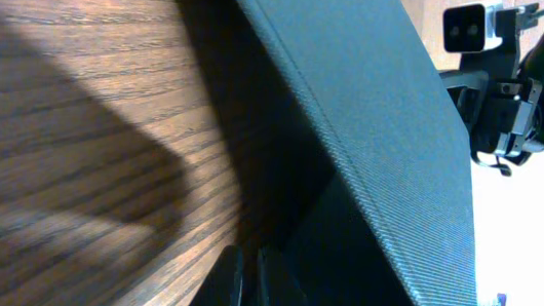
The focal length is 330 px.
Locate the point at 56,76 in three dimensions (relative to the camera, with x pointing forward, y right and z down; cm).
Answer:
(6.6, -4.5, -1.6)

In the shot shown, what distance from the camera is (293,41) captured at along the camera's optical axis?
8.2 centimetres

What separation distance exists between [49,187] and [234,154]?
7.0 cm

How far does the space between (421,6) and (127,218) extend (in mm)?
871

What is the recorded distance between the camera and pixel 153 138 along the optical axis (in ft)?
0.299

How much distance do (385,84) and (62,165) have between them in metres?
0.111

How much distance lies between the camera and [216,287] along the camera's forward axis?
0.068 metres

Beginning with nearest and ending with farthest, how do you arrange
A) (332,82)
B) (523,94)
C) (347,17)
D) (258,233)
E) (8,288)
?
(8,288) < (332,82) < (347,17) < (258,233) < (523,94)

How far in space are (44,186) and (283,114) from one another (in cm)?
11.5

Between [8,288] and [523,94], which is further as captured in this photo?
[523,94]

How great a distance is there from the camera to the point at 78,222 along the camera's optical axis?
0.239ft

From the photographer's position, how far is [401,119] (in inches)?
5.06

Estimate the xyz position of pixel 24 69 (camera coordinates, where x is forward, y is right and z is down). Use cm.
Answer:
(6.0, -4.7, -1.6)

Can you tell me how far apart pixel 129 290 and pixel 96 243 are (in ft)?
0.060

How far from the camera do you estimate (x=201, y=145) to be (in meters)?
0.110

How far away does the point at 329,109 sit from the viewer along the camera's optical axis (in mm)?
84

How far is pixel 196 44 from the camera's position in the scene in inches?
4.10

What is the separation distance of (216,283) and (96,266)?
3.1cm

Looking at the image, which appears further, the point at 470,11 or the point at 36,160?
the point at 470,11

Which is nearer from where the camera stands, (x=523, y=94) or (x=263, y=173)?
(x=263, y=173)

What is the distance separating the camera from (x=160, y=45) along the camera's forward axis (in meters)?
0.091

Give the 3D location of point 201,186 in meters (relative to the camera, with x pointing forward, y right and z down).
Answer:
(0.111, -0.024, 0.011)

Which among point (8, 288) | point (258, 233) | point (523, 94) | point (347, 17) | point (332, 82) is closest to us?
point (8, 288)
